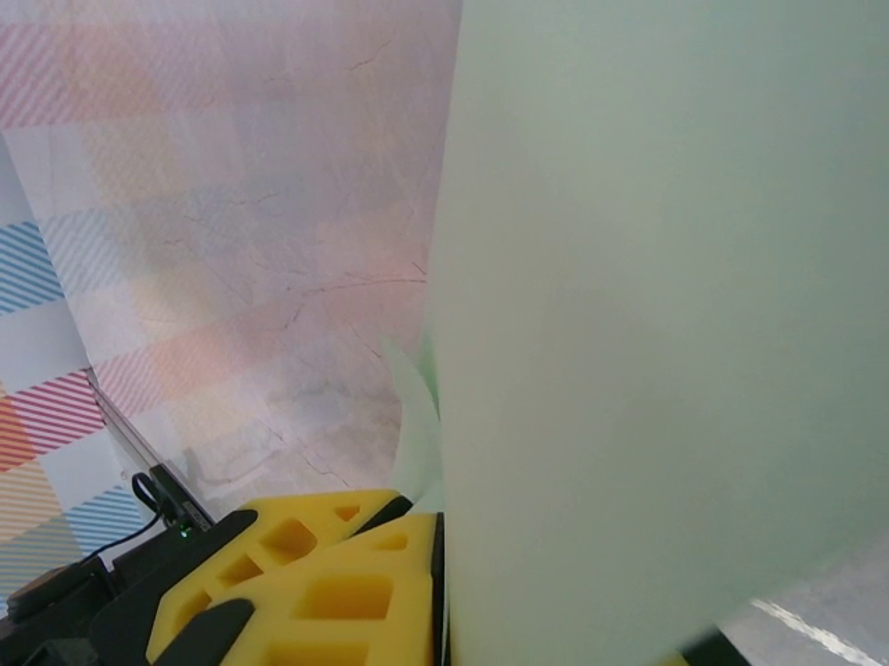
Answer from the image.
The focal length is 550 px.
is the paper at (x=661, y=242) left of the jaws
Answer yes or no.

no

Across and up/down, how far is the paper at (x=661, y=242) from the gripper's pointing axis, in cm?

right by 3.4 cm / up by 4.7 cm

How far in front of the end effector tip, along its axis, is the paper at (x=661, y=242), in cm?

approximately 1.7 cm

